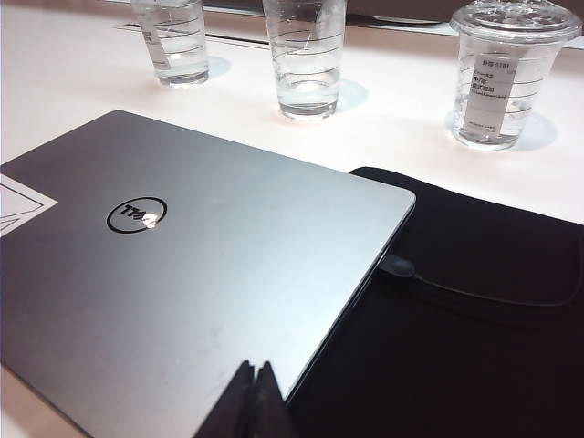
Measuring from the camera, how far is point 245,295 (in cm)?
23.1

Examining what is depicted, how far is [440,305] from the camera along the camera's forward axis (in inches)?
9.51

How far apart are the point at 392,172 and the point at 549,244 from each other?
12.8cm

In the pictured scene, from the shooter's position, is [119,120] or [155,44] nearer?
[119,120]

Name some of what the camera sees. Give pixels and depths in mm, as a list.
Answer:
- coffee cup (306, 56): 401 mm

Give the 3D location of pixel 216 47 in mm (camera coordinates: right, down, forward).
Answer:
(-128, -270, 661)

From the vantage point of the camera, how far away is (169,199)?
0.305m

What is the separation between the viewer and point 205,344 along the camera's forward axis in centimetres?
20.7

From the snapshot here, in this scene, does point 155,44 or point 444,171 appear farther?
point 155,44

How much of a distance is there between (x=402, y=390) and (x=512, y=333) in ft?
0.236

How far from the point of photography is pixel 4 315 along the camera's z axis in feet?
0.744

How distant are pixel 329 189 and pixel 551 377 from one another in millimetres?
174

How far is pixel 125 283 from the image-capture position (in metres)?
0.242

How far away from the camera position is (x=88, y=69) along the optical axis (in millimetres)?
603

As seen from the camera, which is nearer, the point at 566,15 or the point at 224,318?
the point at 224,318

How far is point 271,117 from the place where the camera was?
0.460 metres

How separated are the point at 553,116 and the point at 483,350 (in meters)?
0.327

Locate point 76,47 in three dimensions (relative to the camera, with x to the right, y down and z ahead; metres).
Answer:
(-0.367, -0.282, 0.691)
